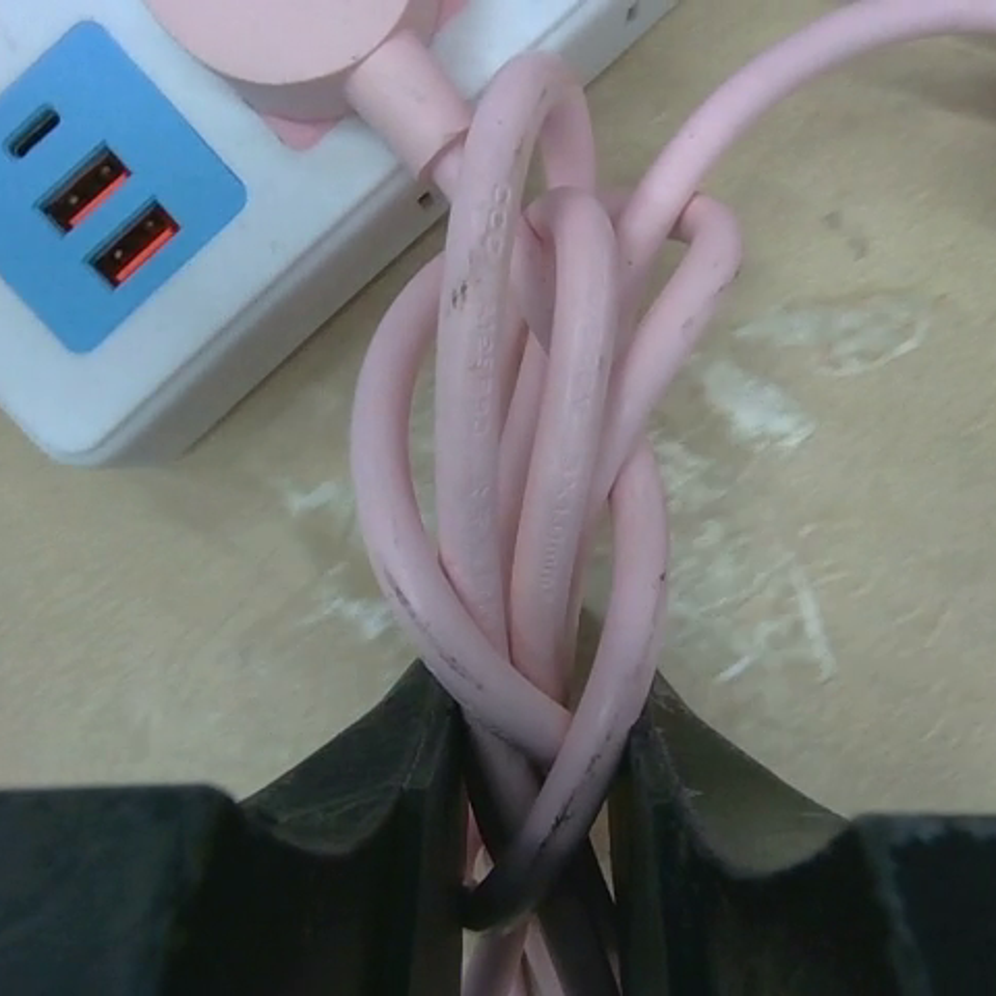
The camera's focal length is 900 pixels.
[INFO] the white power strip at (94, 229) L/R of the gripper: left
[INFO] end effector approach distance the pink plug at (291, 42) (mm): 38
